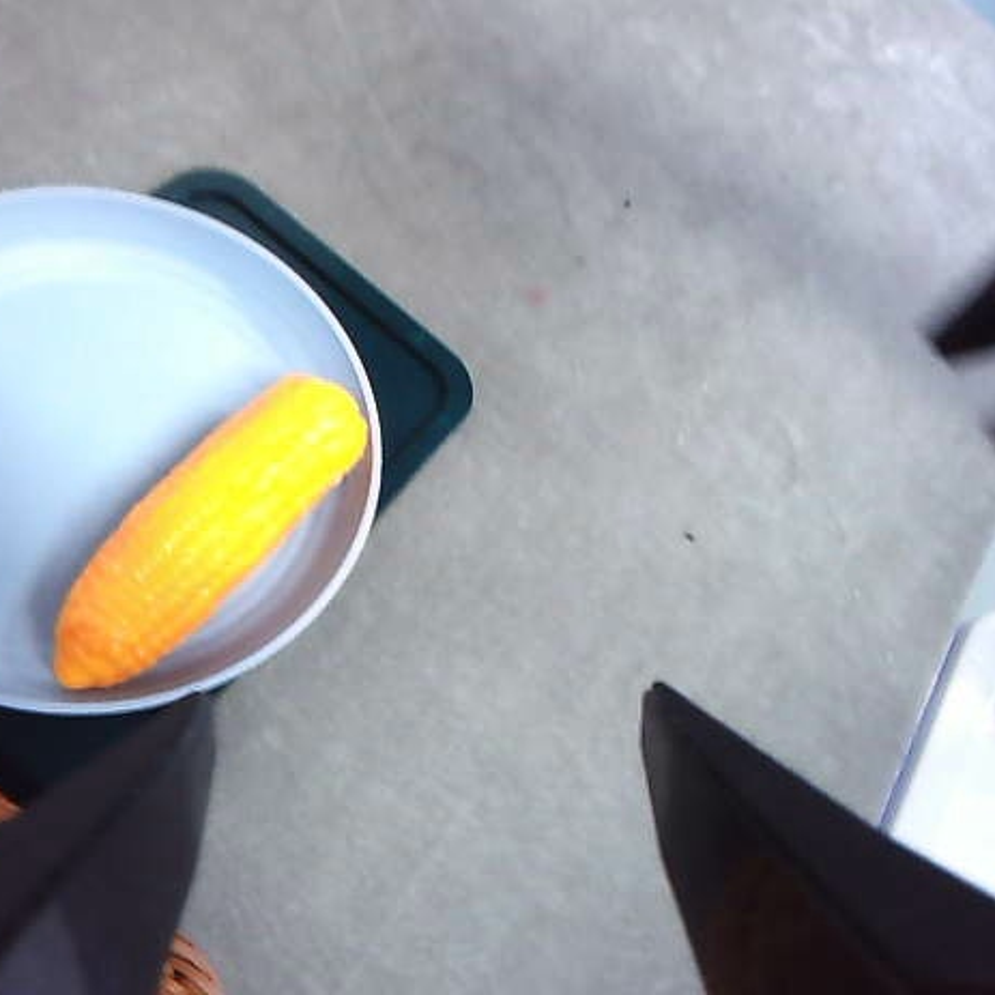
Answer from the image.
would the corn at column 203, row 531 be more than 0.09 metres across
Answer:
No.
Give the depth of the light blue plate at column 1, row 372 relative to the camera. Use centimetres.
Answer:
36.8 centimetres.
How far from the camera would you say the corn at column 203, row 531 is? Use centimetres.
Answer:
32.7 centimetres.
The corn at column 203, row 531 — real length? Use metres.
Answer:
0.137 metres.
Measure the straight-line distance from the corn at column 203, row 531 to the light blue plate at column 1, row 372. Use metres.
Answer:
0.111 metres.
